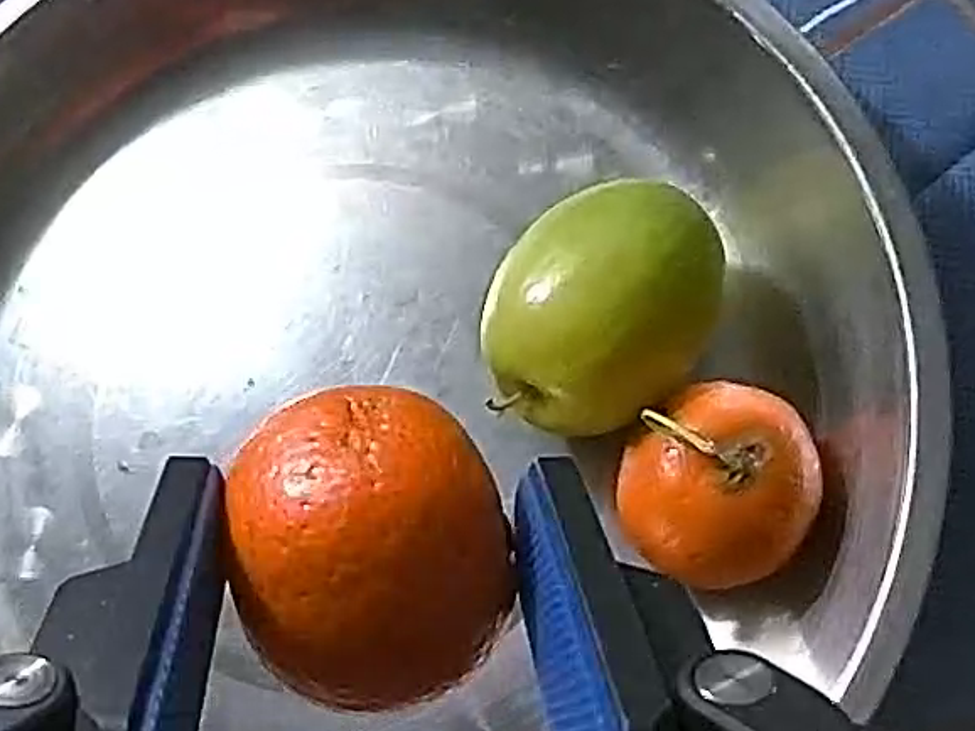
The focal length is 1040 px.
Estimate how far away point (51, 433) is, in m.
0.223
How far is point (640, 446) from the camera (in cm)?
17.2
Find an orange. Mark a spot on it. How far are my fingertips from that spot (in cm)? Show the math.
Where the fingertips would meet: at (369, 506), depth ≈ 12.9 cm
Orange: at (368, 542), depth ≈ 10.4 cm
Forward = object depth - fingertip depth = 10.4 - 12.9 = -2.5 cm
Right of the fingertips ≈ 0.0 cm
Down from the fingertips ≈ -0.3 cm
Distance = sqrt(forward^2 + right^2 + down^2) = sqrt((-2.5)^2 + 0.0^2 + (-0.3)^2) = 2.5 cm
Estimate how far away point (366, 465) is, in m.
0.108
